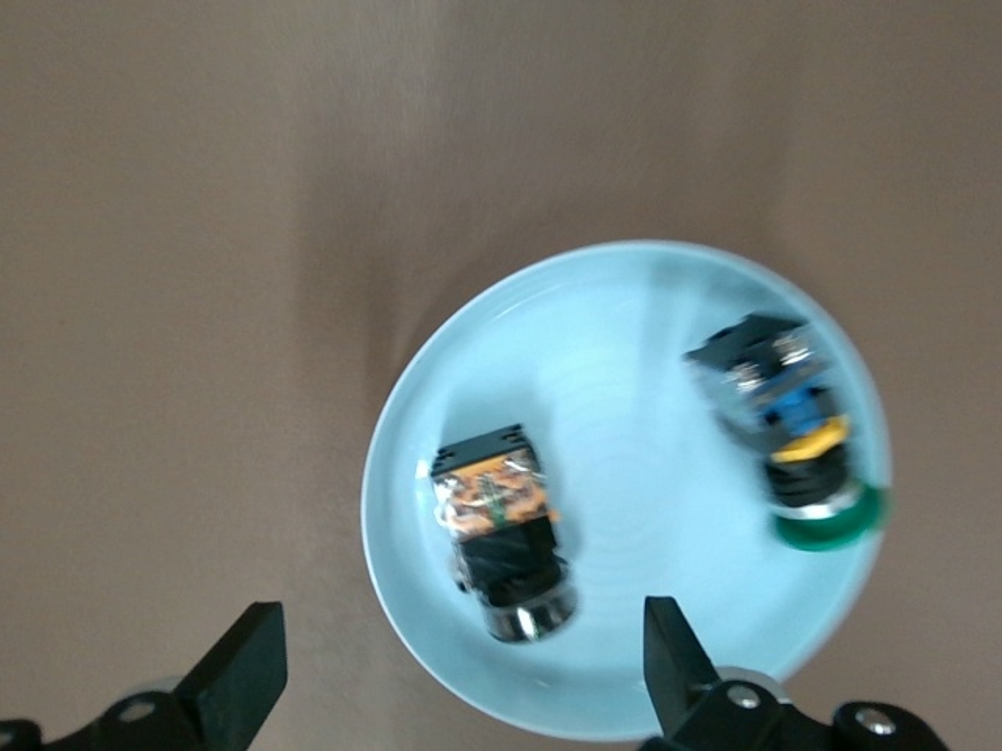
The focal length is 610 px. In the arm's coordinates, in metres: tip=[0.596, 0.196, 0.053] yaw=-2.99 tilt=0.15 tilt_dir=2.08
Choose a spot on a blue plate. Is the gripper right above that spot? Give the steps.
Blue plate: at (569, 351)
Where the gripper would land: (468, 550)
Error right in the image ≈ 0.037 m
Error up in the image ≈ 0.059 m
Image right, in the arm's axes = (cos(yaw), sin(yaw)) = (cos(-2.99), sin(-2.99)) = (-0.989, -0.151)
Image up, in the arm's axes = (-sin(yaw), cos(yaw)) = (0.151, -0.989)
Move = error right × image right + error up × image up = 0.037 × (-0.989, -0.151) + 0.059 × (0.151, -0.989) = (-0.028, -0.064) m
New position = tip + move = (0.596, 0.196) + (-0.028, -0.064) = (0.568, 0.132) m
Length of the move = √((-0.028)² + (-0.064)²) = 0.070 m
Lined up (within 0.02 m)? 0.070 ≥ 0.02, so no
